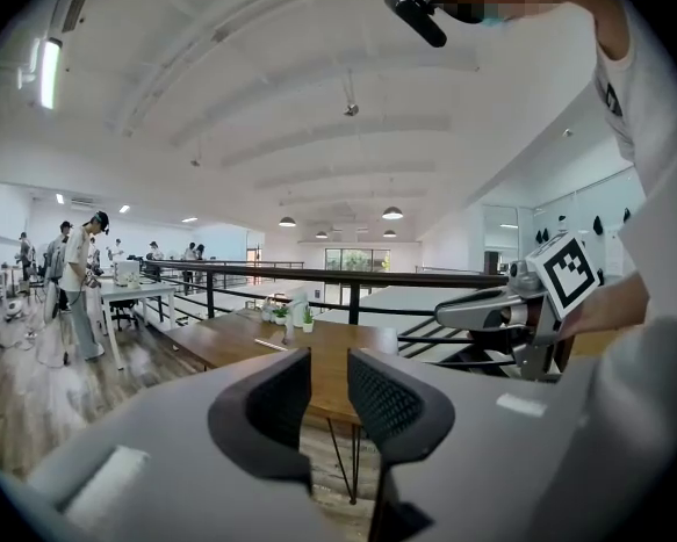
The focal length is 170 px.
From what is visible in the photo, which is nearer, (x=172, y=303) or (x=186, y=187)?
(x=172, y=303)

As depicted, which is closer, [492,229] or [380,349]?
[380,349]

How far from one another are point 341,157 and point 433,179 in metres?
2.435

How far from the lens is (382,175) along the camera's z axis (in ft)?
13.435

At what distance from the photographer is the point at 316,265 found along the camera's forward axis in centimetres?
639.1

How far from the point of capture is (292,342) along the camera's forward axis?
2.269ft

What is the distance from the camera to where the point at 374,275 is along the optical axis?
1.028 meters

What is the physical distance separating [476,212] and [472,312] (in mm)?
4031

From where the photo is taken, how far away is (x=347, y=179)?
4.365m

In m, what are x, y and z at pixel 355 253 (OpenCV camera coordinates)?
(0.636, -0.634, 6.355)

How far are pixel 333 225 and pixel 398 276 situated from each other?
570.8 cm

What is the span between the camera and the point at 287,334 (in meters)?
0.767

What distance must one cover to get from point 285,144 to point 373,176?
89.87 inches

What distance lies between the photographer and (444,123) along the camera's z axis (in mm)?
2354

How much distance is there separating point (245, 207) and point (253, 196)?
1.513 ft

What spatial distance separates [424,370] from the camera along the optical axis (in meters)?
0.078

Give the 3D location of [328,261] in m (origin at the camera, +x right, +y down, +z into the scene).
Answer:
(-0.383, -0.344, 6.465)

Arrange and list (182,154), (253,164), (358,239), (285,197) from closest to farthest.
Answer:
(182,154)
(253,164)
(285,197)
(358,239)

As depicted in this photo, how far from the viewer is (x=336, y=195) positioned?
16.819 feet

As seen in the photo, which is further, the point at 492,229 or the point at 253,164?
the point at 253,164

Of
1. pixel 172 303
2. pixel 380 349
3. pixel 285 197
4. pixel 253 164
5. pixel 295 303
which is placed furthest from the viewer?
pixel 285 197

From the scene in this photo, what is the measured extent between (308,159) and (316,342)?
4.240 metres

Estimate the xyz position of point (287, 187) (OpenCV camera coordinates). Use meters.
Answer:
(-1.500, -2.487, 4.789)
